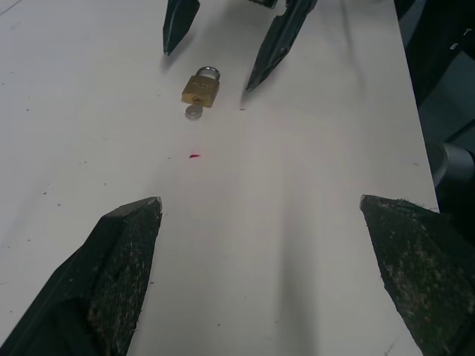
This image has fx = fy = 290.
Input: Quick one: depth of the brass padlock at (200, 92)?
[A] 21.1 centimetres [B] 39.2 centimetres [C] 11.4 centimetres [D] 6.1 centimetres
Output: [A] 21.1 centimetres
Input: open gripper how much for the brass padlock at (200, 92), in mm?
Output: 23 millimetres
